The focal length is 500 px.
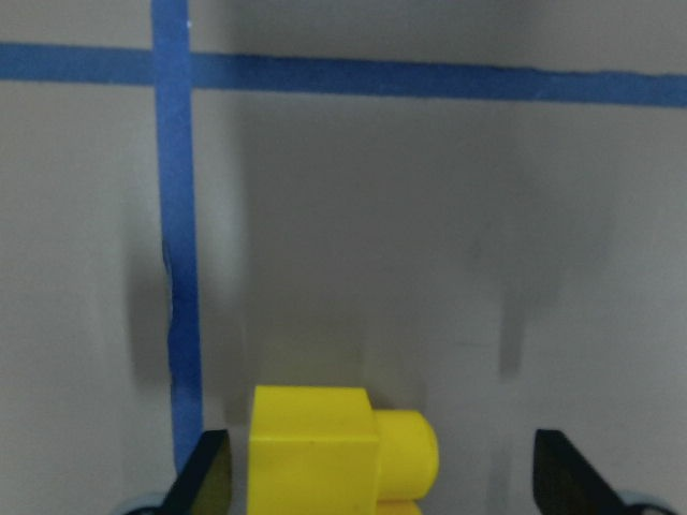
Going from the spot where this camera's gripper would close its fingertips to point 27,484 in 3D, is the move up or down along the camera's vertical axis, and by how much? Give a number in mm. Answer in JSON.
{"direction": "down", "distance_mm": 20}

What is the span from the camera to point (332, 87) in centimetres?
14.9

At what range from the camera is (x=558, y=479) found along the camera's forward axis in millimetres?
128

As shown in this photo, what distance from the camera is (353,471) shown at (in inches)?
5.85

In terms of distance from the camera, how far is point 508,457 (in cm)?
18.5

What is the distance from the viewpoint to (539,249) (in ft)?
0.548

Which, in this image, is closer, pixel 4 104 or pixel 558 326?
pixel 4 104

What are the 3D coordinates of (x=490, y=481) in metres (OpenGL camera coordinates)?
(0.054, -0.083, -0.187)

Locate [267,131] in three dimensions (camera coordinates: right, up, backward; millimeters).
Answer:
(-24, 39, -151)

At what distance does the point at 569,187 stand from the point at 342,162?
0.075 metres

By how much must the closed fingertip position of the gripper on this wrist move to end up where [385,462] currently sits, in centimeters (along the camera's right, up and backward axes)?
(0.0, -0.5, 0.7)

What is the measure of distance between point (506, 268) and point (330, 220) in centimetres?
6.2

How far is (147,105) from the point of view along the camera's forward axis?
14.6 cm

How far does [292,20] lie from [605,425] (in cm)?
17.8

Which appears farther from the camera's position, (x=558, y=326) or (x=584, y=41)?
(x=558, y=326)

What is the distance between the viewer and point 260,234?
15.8cm

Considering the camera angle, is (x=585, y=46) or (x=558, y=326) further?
(x=558, y=326)

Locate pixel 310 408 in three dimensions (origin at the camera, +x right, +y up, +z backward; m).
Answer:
(-0.011, -0.047, -0.157)

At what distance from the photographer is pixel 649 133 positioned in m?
0.161

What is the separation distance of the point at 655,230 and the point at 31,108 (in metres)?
0.201

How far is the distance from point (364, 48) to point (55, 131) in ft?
0.308

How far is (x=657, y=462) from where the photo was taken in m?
0.192

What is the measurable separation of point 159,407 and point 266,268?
6.1cm

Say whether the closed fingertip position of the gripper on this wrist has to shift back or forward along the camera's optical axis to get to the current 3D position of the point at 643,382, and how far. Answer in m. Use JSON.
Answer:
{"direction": "forward", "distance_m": 0.022}

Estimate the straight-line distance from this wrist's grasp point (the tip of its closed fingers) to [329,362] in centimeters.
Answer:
3.1
